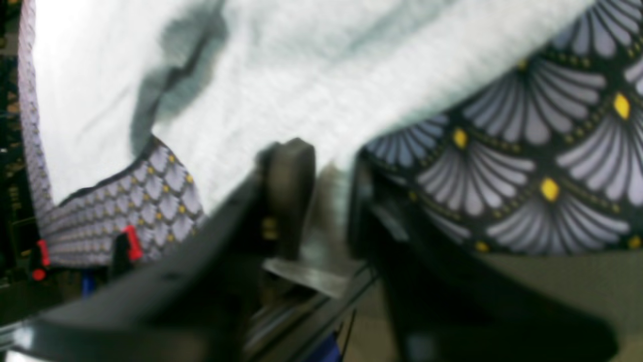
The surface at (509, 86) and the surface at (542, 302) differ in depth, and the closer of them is the surface at (542, 302).
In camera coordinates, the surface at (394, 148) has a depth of 4 in.
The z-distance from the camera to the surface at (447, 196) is 4 in.
